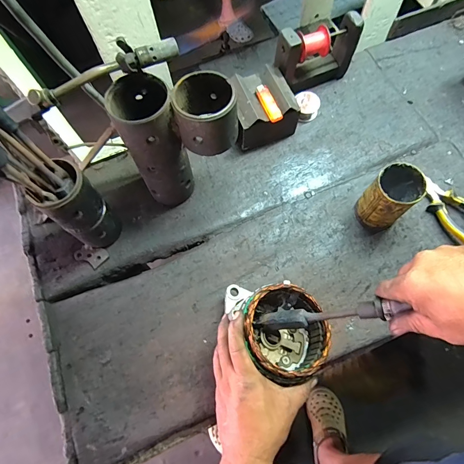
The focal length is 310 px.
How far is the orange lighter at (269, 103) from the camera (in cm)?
59.9
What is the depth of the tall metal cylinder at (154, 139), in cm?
53.0
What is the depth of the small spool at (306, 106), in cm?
67.3
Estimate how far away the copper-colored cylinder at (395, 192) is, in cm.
54.3
